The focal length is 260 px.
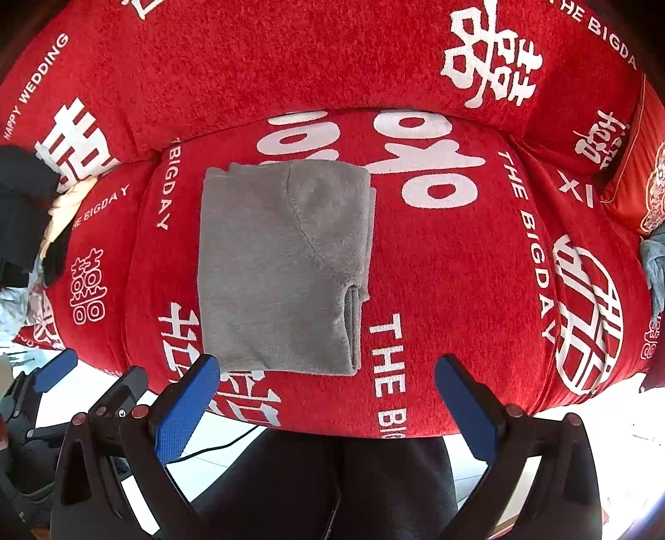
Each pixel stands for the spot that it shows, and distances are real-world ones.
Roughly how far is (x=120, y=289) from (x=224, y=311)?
319mm

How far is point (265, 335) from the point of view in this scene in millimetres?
301

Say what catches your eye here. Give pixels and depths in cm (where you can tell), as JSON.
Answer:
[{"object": "red cushion", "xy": [640, 187]}, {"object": "red sofa cover", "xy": [457, 258], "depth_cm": 31.3}, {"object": "grey garment", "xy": [283, 266], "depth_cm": 29.6}]

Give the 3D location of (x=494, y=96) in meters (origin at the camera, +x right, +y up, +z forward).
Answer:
(0.259, 0.286, 0.252)

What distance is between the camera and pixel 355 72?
265 millimetres

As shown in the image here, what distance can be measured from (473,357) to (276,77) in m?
0.478

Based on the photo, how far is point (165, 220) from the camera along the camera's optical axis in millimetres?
387

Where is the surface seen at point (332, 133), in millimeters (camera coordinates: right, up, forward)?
(10, 240, 366)

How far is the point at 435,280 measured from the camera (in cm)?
31.2

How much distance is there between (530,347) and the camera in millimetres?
288

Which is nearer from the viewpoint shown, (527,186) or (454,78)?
(454,78)

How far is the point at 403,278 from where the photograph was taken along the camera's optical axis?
1.044 ft

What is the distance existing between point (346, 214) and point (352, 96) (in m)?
0.206

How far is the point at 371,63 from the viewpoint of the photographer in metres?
0.245

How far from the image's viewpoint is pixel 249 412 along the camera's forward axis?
35.5 cm

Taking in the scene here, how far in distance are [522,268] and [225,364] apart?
443mm

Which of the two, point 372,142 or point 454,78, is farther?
point 372,142
